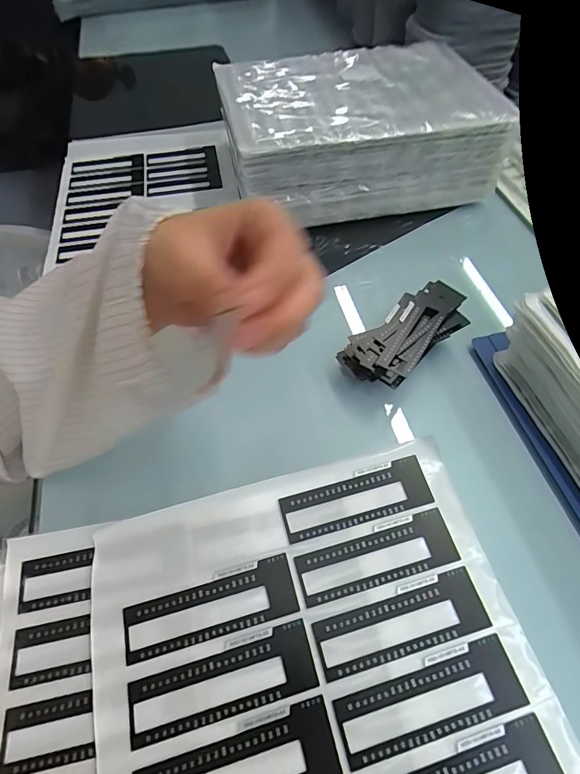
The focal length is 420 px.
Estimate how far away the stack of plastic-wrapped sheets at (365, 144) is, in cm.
45.2
